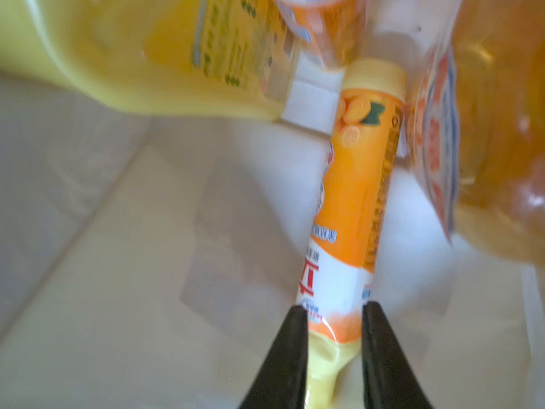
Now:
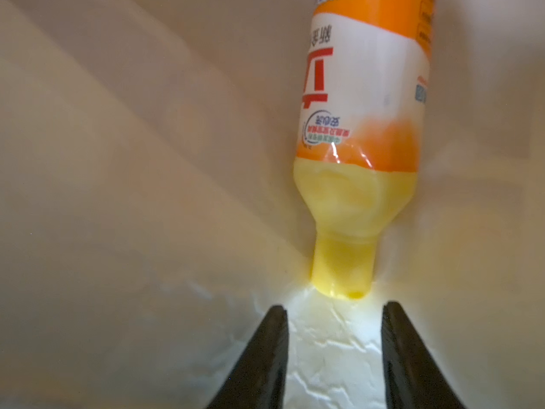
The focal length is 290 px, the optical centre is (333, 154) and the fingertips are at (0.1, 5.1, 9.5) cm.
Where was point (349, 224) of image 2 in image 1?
[321, 368]
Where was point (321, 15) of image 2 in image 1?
[314, 242]
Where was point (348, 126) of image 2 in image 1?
[323, 313]
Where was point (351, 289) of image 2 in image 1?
[319, 408]
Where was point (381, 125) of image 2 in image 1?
[341, 316]
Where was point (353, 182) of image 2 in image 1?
[324, 344]
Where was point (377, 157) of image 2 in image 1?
[338, 334]
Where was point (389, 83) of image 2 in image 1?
[346, 293]
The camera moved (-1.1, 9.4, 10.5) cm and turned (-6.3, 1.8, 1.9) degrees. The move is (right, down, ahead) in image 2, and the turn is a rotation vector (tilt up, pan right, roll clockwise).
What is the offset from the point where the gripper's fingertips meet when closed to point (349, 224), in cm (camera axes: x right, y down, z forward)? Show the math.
Same point in image 1: (321, 368)
Lens distortion: small, but non-square pixels can throw off triangulation
Depth: about 11.3 cm
Right of the camera: about 0.6 cm
Down from the camera: about 2.5 cm
Offset = (right, down, depth) - fingertips = (0.6, 2.5, 11.3) - (0.1, 5.1, 9.5) = (0.5, -2.6, 1.8) cm
Between the fingers? no
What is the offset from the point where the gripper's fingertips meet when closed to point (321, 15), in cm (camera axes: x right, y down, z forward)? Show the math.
Same point in image 1: (314, 242)
Lens distortion: small, but non-square pixels can throw off triangulation
Depth: about 11.1 cm
Right of the camera: about -0.5 cm
Down from the camera: about -5.0 cm
Offset = (right, down, depth) - fingertips = (-0.5, -5.0, 11.1) - (0.1, 5.1, 9.5) = (-0.6, -10.1, 1.6) cm
Between the fingers? no
